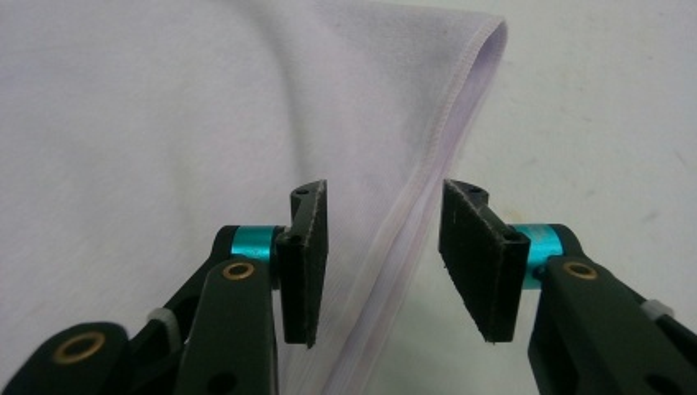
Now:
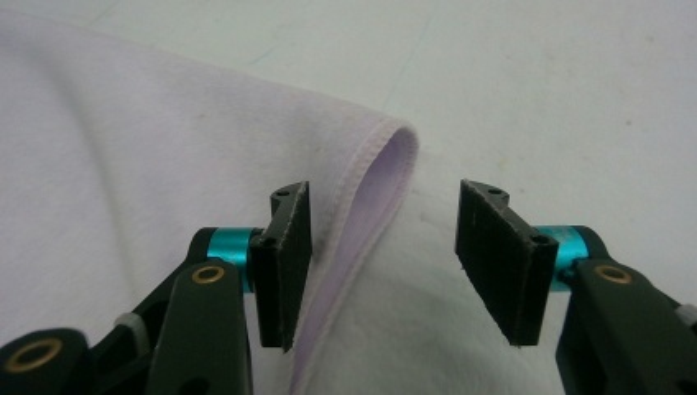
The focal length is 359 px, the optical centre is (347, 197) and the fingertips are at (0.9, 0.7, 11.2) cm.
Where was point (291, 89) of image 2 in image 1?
[415, 6]
